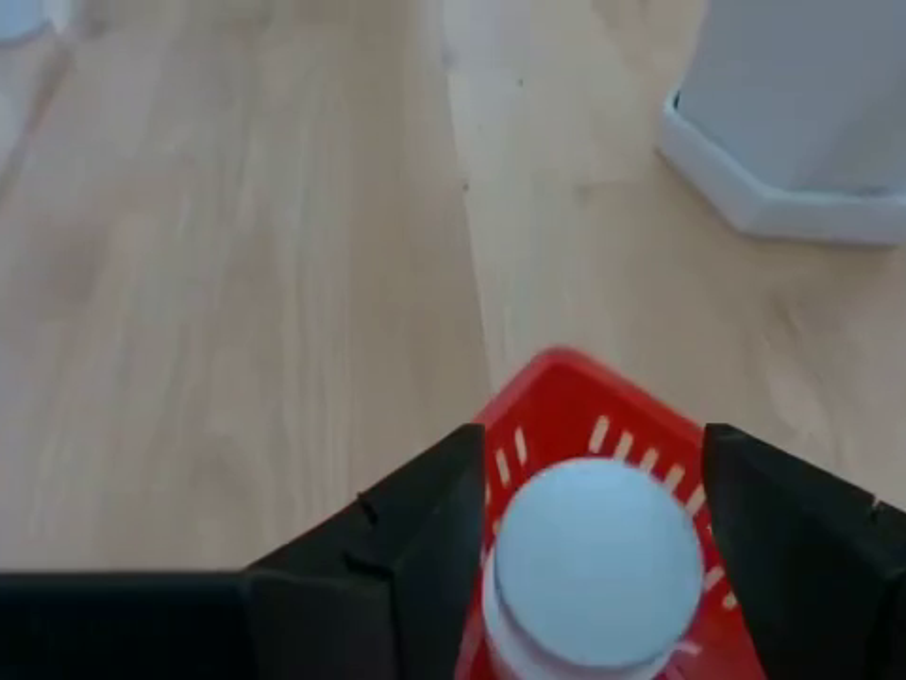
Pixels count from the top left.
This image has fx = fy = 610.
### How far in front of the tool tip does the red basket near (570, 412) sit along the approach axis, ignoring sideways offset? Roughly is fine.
3 centimetres

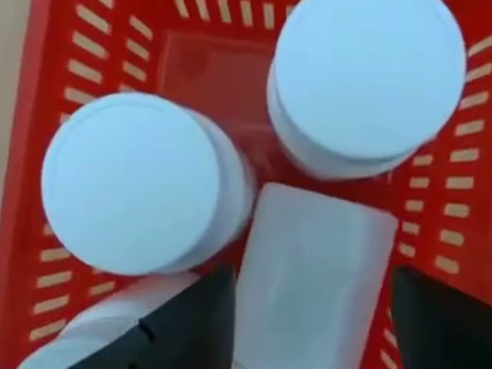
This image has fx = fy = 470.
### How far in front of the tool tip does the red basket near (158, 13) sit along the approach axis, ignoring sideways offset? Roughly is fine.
6 centimetres

